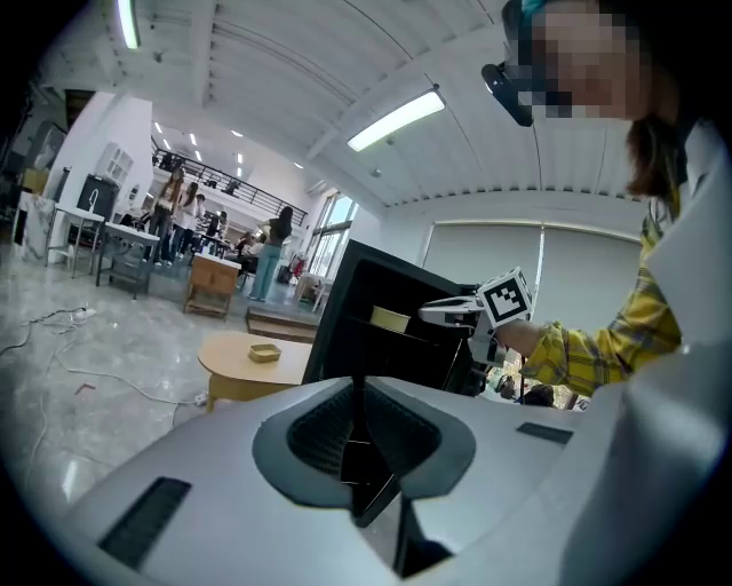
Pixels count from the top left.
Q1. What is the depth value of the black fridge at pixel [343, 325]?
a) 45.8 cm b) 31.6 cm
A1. a

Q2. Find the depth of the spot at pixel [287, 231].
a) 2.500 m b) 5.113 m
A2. a

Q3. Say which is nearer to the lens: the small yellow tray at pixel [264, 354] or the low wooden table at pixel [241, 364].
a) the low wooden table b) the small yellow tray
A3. a

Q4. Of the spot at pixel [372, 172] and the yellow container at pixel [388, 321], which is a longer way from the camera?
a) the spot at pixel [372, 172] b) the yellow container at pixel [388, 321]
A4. a

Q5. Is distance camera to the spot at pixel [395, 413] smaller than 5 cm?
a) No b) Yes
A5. a

